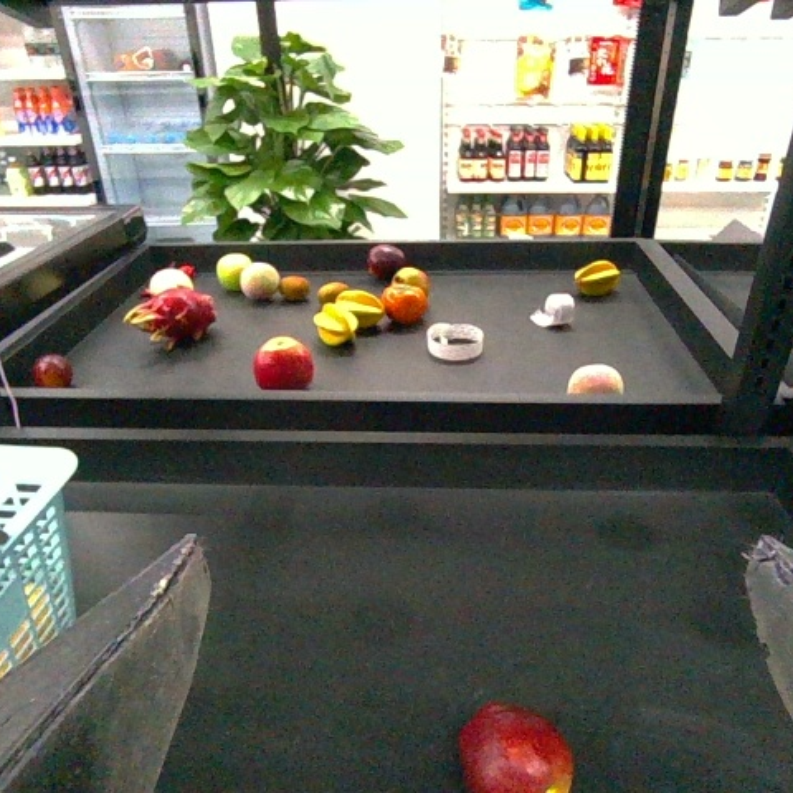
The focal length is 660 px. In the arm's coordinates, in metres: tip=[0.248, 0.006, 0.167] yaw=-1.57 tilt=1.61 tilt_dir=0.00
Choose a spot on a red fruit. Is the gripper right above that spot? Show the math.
Red fruit: pixel (516, 752)
Going straight down, the gripper lands: below the image
Offset right in the image ≈ 0.058 m
Offset up in the image ≈ 0.222 m
Image right, in the arm's axes = (cos(yaw), sin(yaw)) = (cos(-1.57), sin(-1.57)) = (0.001, -1.000)
Image up, in the arm's axes = (-sin(yaw), cos(yaw)) = (1.000, 0.001)
Move = offset right × image right + offset up × image up = 0.058 × (0.001, -1.000) + 0.222 × (1.000, 0.001) = (0.222, -0.058) m
New position = tip + move = (0.248, 0.006) + (0.222, -0.058) = (0.470, -0.052) m
Distance to move = √(0.222² + (-0.058)²) = 0.229 m
Lined up (within 0.02 m)? 0.229 ≥ 0.02, so no
